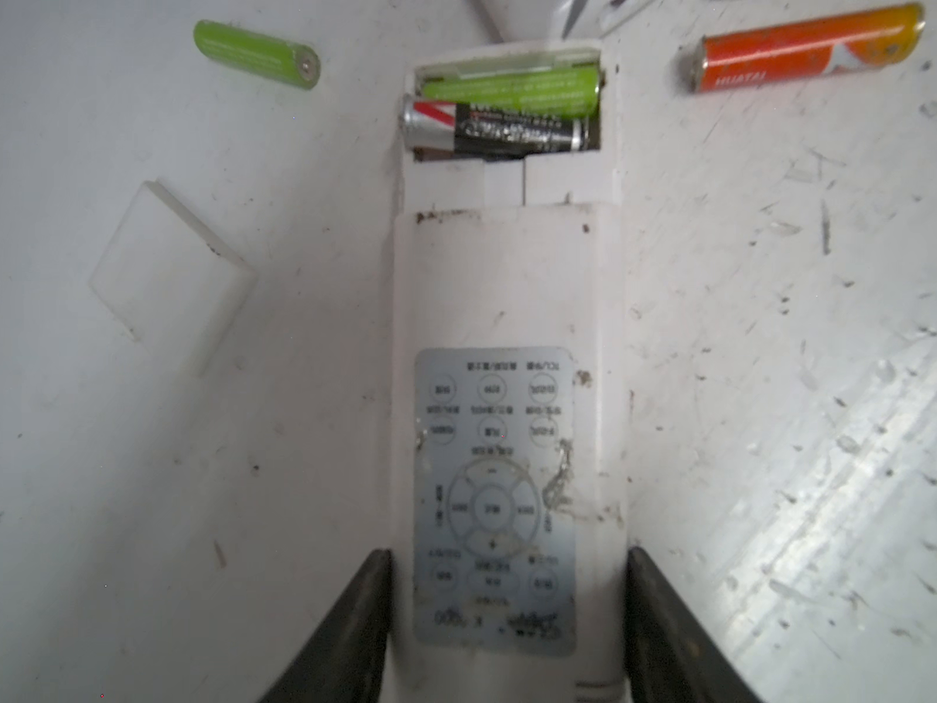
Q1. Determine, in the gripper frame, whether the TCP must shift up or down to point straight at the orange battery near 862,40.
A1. Shift up.

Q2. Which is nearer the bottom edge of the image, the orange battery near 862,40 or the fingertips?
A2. The fingertips are nearer the bottom of the image than the orange battery near 862,40.

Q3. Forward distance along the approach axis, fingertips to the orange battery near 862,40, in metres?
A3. I'd say 0.037 metres.

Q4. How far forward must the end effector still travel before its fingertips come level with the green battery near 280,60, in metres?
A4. 0.079 metres in the pointing direction.

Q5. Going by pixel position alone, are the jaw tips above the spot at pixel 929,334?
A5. No.

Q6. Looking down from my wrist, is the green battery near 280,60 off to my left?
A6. yes

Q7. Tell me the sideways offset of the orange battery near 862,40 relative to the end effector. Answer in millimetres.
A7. 75 millimetres right, more or less.

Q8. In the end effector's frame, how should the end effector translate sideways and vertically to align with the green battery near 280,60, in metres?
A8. You'd move 0.065 metres left and 0.105 metres up.

